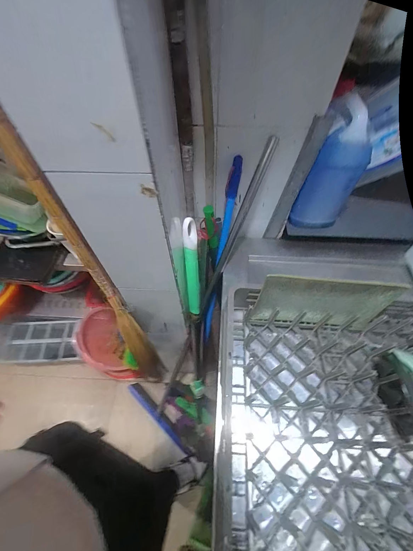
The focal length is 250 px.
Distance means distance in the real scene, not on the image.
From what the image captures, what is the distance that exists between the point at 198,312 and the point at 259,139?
45.5 cm

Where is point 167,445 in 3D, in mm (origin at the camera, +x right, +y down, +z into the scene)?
(-177, 776, 1157)

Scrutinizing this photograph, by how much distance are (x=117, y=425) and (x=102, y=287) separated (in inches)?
38.42

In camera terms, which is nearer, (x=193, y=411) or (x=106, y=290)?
(x=106, y=290)

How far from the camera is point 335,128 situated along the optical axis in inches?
19.40

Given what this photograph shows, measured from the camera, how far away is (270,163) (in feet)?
1.768

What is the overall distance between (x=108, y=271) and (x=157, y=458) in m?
1.024

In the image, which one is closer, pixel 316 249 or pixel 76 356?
pixel 316 249

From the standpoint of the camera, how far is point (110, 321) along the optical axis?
4.104 ft

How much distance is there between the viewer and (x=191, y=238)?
2.009 ft

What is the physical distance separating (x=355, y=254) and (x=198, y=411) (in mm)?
916

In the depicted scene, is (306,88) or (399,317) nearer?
(306,88)

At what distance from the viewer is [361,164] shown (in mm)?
520

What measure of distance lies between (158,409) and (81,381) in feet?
1.487

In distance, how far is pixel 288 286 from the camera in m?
0.500

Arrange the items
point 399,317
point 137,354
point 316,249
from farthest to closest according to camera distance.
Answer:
1. point 137,354
2. point 316,249
3. point 399,317

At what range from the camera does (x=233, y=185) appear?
22.25 inches

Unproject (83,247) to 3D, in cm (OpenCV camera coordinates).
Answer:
(-23.5, -5.4, 48.3)

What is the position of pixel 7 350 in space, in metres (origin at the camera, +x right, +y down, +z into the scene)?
(-1.030, 0.387, 1.314)

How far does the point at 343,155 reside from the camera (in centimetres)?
50.8

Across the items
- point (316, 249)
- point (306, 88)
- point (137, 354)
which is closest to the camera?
point (306, 88)

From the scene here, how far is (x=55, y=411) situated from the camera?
4.128 ft

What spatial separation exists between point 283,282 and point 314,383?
0.250m
